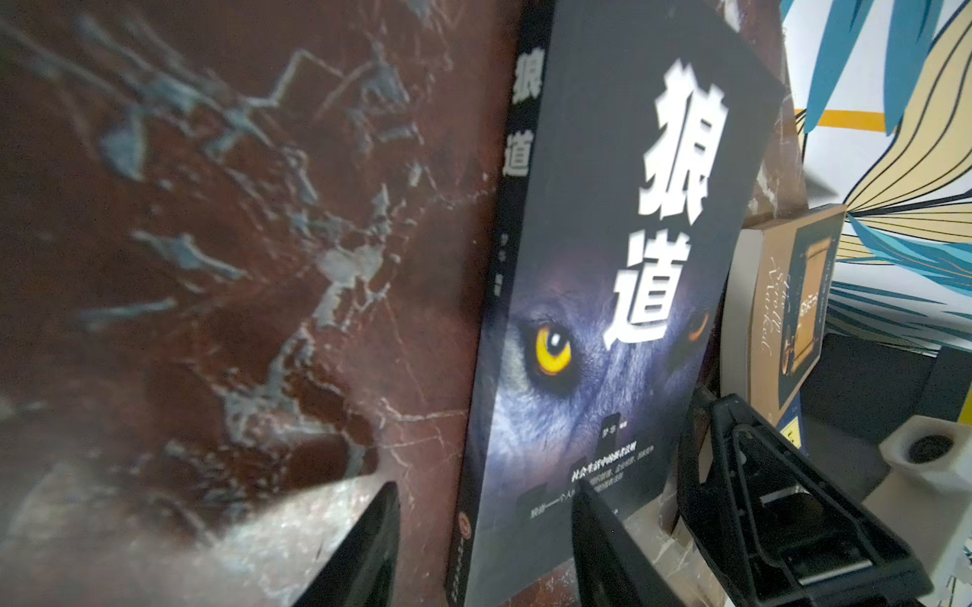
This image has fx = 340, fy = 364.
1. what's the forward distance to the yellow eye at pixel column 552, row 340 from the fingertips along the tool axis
about 3.1 centimetres
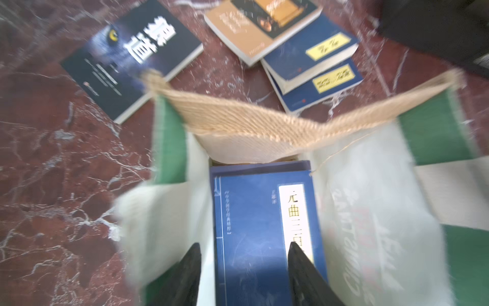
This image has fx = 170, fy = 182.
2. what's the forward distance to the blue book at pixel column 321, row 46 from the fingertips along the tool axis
about 33.5 centimetres
